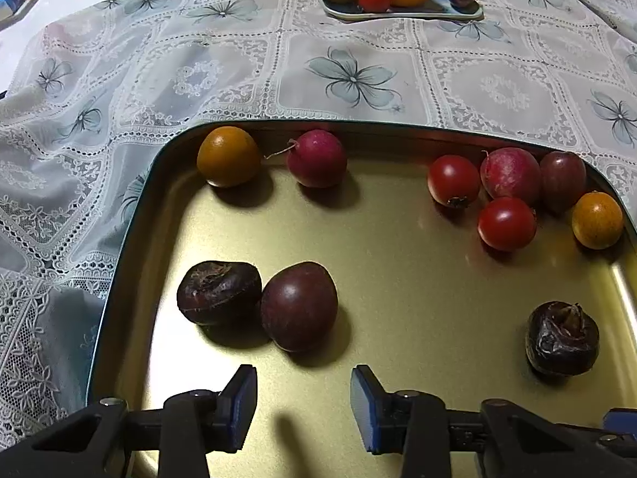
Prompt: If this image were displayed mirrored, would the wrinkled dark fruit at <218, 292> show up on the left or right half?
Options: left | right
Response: right

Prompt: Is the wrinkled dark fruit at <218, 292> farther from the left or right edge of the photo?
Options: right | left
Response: right

